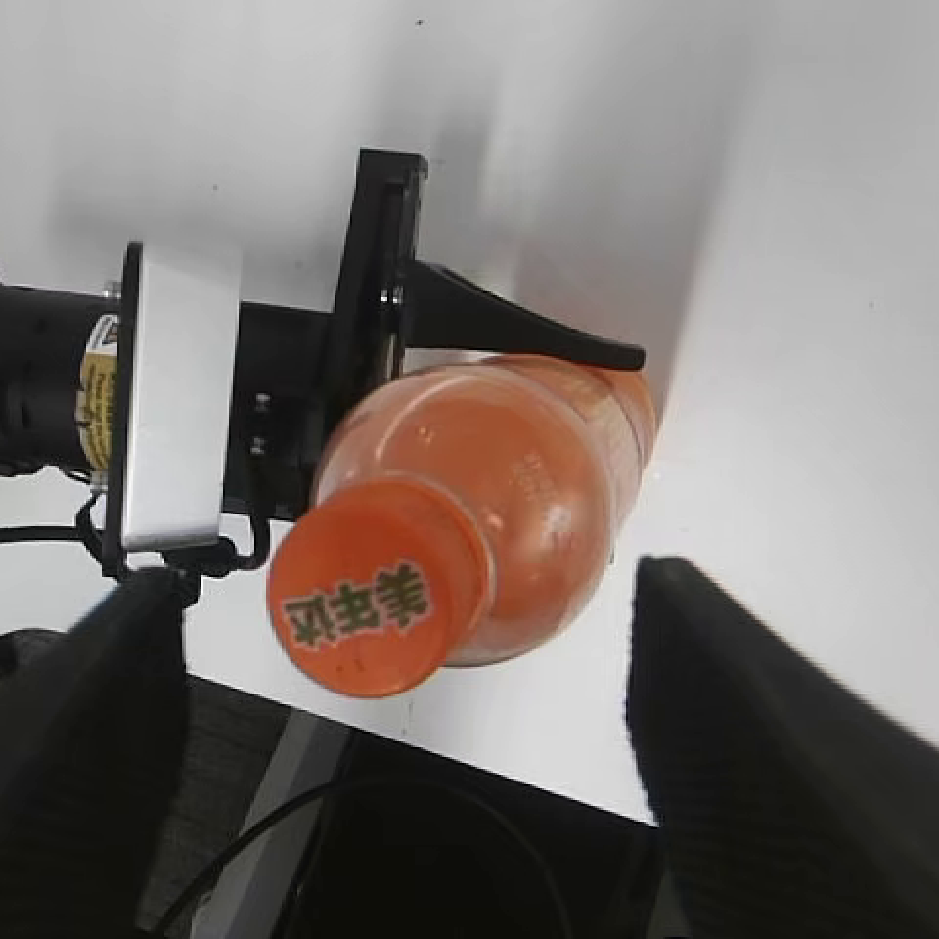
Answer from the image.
Prompt: If the label @ column 98, row 366 is dragged toward the bottle @ column 478, row 488, which side of the label @ column 98, row 366 leads, left or right?
Response: right

Prompt: If someone wrongly assumed the label @ column 98, row 366 and the orange cap @ column 382, row 578 were equally far from the camera, would they overestimate or underestimate how big the label @ column 98, row 366 is compared with the orange cap @ column 382, row 578?
Response: underestimate

Prompt: If a point cloud filter discards everything nearer than a cutoff distance, which of the label @ column 98, row 366 or the bottle @ column 478, row 488 could survive while the other is cut?
Response: the label

Prompt: Would a small pan to the left move the label @ column 98, row 366 closer to the edge of the picture?
Response: no

